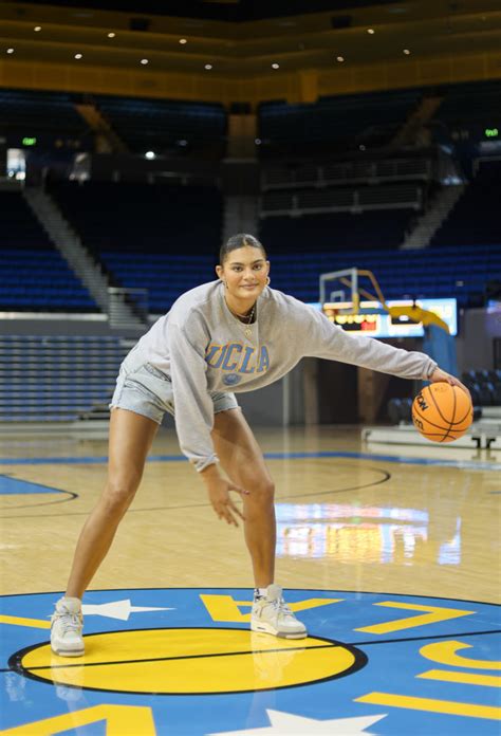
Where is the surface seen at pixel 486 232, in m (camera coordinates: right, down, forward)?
(5.76, -3.31, 24.62)

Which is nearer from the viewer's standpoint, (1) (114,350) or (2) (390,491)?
(2) (390,491)

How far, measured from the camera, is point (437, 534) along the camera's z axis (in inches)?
259

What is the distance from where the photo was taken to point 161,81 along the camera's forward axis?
2669 cm

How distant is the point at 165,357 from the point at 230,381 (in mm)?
266

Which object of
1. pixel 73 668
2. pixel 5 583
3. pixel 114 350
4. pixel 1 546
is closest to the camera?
pixel 73 668

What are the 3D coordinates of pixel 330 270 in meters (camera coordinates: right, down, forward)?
(1.98, -2.43, 25.08)

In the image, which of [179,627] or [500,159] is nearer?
[179,627]

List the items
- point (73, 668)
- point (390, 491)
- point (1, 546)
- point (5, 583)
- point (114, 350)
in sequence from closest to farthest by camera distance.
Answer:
1. point (73, 668)
2. point (5, 583)
3. point (1, 546)
4. point (390, 491)
5. point (114, 350)

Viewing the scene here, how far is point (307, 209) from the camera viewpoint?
2623 cm

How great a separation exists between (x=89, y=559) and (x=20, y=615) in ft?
2.14

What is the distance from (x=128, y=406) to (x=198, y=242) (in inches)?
909

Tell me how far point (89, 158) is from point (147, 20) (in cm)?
388

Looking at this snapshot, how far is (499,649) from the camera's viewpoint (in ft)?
11.8

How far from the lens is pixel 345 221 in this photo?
87.3 ft

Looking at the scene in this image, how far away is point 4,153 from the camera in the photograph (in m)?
25.0

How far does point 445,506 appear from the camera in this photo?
26.7 ft

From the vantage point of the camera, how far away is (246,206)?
2702 centimetres

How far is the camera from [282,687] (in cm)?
318

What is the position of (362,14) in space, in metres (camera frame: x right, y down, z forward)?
(2.55, -8.10, 23.12)

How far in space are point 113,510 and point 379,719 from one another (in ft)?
4.48

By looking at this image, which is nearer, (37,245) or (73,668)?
(73,668)

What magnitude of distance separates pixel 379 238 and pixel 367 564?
20.9m
